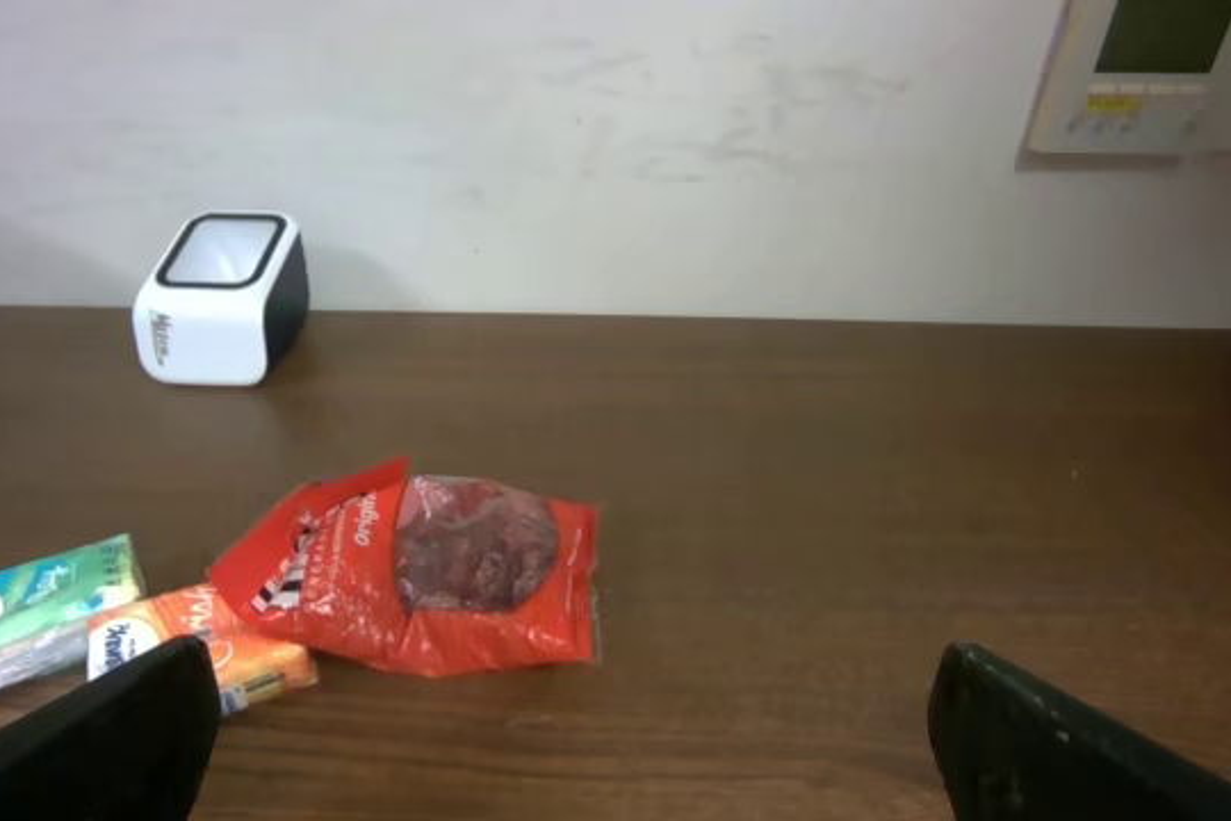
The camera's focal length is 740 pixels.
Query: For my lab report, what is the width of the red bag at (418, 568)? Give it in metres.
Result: 0.085 metres.
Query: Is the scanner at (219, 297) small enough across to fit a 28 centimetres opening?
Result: Yep.
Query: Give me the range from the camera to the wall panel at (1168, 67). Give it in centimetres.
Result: 51.4 centimetres.
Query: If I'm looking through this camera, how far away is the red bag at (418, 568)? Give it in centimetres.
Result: 30.9 centimetres.
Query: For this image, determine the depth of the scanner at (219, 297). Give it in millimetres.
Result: 488 millimetres.
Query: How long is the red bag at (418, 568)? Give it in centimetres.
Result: 14.2 centimetres.
